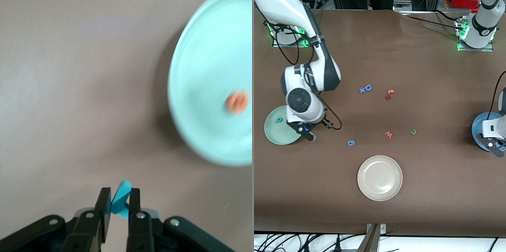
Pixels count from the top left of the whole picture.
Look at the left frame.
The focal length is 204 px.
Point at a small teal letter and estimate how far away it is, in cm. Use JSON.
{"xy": [121, 198], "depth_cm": 14.7}
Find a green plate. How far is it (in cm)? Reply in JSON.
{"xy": [217, 47], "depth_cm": 23.6}
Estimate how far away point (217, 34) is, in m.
0.233
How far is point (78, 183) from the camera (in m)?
0.252
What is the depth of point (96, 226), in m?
0.109
